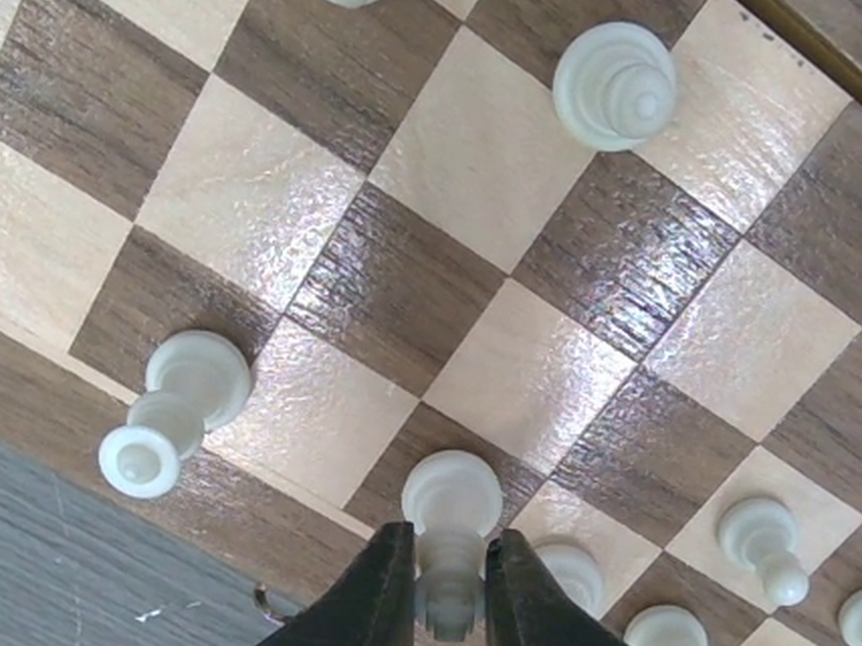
the wooden chessboard at (7,154) depth (cm): 15
the small white pawn at (198,376) depth (cm): 16
required lateral move for the small white pawn at (198,376): left
the wooden chessboard at (7,154) left/right of gripper: left
